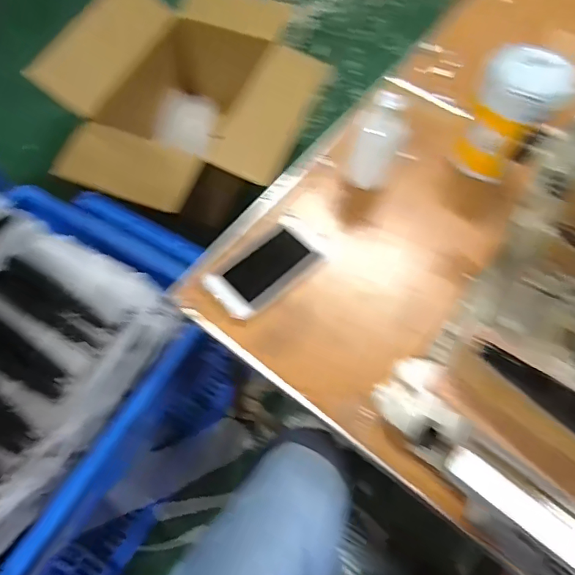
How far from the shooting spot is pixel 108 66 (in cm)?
130.9

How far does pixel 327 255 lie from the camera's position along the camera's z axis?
0.642 meters

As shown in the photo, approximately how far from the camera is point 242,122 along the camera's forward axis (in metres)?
1.338

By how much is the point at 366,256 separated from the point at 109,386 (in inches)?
14.69

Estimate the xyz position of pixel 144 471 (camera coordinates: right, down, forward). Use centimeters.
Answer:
(-33.0, 42.0, 110.6)

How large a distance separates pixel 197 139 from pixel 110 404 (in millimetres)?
1121

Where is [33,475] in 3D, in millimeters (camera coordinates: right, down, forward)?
(-284, 209, 532)

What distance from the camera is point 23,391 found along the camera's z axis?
540mm

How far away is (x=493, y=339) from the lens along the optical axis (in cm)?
38.2

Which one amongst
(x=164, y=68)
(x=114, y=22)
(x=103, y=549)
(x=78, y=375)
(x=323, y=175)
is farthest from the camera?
(x=164, y=68)

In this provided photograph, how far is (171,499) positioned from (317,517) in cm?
67.1

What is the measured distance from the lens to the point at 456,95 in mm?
831

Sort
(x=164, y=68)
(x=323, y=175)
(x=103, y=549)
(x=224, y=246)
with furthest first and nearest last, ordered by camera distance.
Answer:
1. (x=164, y=68)
2. (x=103, y=549)
3. (x=323, y=175)
4. (x=224, y=246)

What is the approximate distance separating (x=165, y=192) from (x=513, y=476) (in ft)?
3.253

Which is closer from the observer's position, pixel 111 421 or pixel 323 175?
pixel 111 421

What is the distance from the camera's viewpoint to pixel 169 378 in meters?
0.679

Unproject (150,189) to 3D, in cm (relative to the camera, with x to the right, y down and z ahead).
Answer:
(-33.2, -23.8, 113.9)

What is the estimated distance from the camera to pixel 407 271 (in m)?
0.632

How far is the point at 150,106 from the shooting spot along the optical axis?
143.7 centimetres

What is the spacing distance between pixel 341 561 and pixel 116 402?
0.756 metres

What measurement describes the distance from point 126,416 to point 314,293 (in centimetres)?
29.8

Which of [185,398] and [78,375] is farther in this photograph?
[185,398]

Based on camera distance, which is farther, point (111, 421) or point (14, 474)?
point (111, 421)
